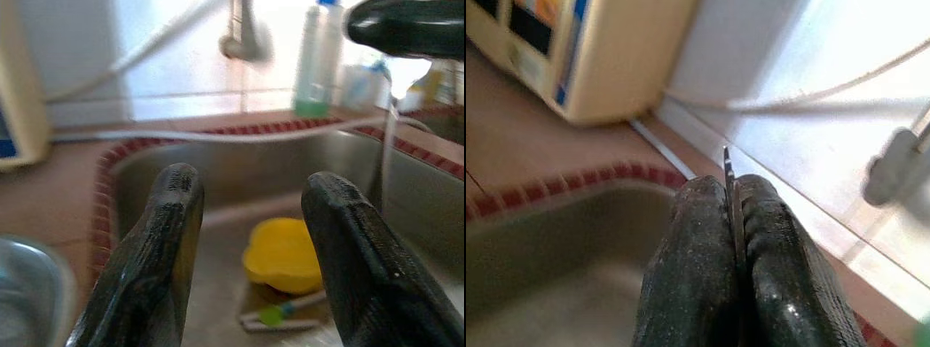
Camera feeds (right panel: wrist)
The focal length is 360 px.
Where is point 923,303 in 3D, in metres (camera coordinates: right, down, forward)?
(0.229, 0.132, 0.358)

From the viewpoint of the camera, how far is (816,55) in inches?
14.40

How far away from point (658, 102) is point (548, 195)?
0.223 meters

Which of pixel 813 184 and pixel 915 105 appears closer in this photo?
pixel 915 105

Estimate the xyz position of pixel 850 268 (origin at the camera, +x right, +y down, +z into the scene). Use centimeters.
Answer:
(16.9, 10.6, 39.2)

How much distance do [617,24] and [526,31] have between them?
0.288 feet

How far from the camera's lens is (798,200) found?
0.407 meters

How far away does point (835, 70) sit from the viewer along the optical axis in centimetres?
35.8

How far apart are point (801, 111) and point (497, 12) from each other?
32.5cm

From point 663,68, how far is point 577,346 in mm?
330

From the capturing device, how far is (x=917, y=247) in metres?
0.354

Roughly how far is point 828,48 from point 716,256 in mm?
353

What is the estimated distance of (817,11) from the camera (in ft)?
1.175

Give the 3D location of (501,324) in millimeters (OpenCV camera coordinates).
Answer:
(-185, 143, 330)

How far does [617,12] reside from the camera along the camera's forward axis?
0.321 meters

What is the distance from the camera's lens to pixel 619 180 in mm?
372

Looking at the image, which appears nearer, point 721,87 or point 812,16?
point 812,16

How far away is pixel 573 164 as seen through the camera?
1.121 feet

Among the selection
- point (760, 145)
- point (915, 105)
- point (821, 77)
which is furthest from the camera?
point (760, 145)

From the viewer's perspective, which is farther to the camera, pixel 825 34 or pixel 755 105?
pixel 755 105

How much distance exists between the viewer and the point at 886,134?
343 millimetres

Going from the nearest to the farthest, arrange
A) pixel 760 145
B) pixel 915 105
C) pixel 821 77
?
pixel 915 105
pixel 821 77
pixel 760 145

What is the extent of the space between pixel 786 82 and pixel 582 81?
21.1 centimetres
